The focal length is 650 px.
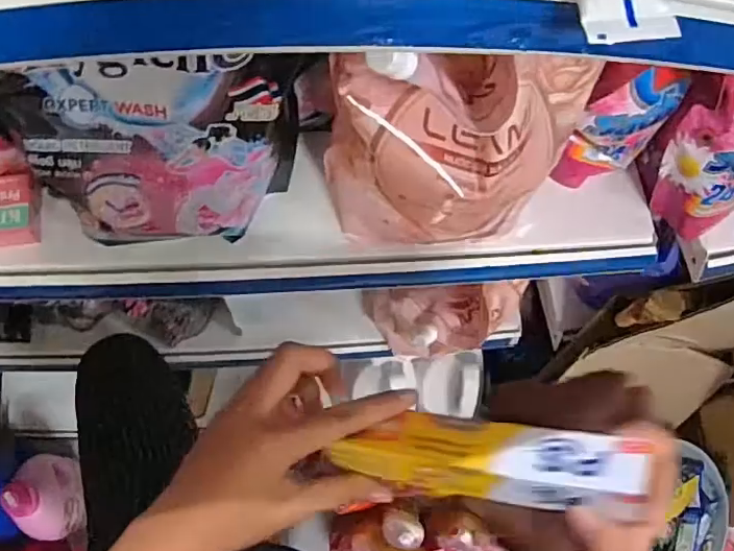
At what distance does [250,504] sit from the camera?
0.302m

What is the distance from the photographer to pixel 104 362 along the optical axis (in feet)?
2.374

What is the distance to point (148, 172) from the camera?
40.2 cm

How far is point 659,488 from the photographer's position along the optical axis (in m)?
0.286

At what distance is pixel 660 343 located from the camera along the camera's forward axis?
0.955 metres

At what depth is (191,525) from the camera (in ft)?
0.980

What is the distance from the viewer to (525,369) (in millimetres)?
1127

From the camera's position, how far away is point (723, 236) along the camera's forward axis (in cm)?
63.6
